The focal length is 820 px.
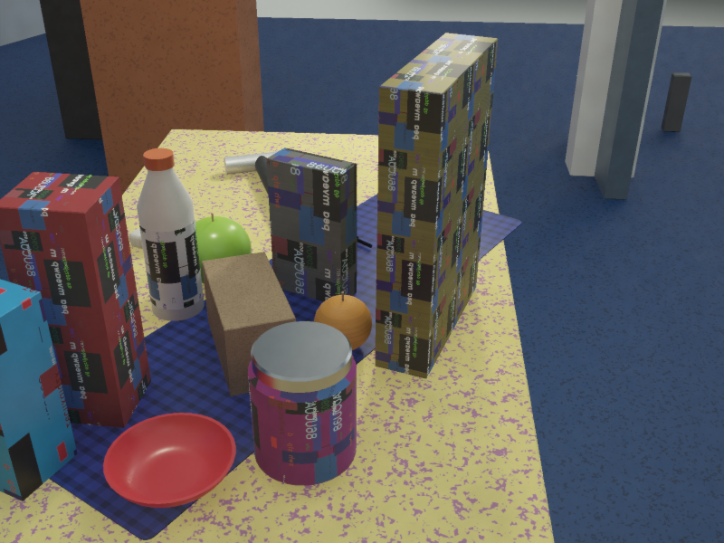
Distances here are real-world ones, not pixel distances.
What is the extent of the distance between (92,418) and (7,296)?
170mm

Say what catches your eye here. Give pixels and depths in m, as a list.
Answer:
- box (242, 310): 0.784 m
- bottle (169, 240): 0.858 m

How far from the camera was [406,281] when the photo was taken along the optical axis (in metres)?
0.773

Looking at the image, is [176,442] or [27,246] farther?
[176,442]

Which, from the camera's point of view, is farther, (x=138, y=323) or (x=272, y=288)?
(x=272, y=288)

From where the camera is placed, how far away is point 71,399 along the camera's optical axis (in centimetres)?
74.6

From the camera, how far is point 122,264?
725mm

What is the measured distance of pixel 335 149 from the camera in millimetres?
1345

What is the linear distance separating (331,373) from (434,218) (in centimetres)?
17.7

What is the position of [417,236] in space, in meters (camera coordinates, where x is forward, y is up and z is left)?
(0.745, 0.032, -0.051)

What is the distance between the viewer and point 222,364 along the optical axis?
2.714 ft

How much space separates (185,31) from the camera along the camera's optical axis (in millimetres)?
2570

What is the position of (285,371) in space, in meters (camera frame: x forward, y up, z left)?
(0.643, -0.078, 0.060)

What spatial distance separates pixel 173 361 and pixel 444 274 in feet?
0.959

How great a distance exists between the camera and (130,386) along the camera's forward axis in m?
0.764

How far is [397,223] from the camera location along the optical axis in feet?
2.451

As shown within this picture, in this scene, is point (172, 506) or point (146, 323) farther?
point (146, 323)

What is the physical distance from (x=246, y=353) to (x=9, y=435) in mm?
219
